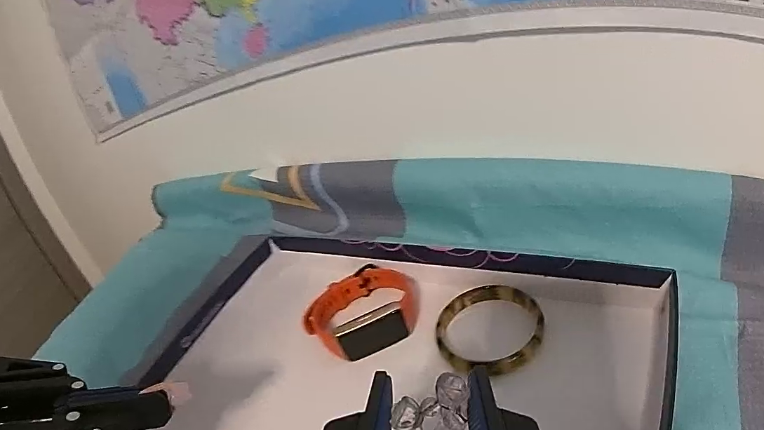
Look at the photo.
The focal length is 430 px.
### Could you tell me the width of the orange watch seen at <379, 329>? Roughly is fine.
0.07 m

